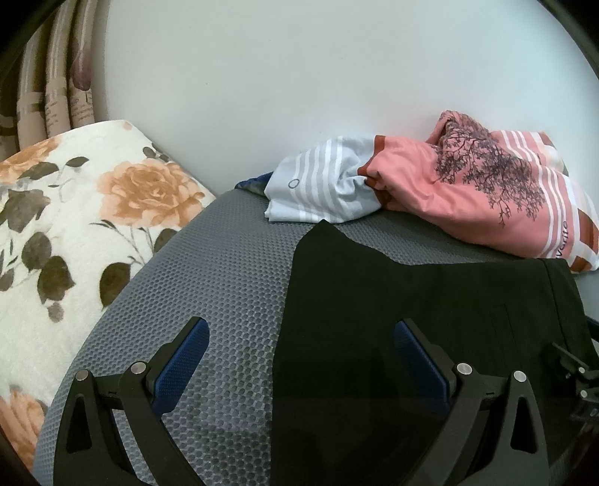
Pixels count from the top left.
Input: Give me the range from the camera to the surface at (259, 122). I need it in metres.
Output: The camera is 0.371 m from the surface at (259, 122).
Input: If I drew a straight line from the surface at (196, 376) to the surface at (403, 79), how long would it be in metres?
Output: Roughly 0.467 m.
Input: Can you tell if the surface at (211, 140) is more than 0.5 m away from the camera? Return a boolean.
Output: False
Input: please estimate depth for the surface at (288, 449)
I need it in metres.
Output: The depth is 0.084 m.
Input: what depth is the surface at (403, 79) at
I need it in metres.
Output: Roughly 0.274 m from the viewpoint.
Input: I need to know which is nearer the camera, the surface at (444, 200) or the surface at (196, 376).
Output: The surface at (196, 376) is closest.
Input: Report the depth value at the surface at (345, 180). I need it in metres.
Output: Looks like 0.270 m.
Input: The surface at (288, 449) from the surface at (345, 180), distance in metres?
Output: Looks like 0.271 m.
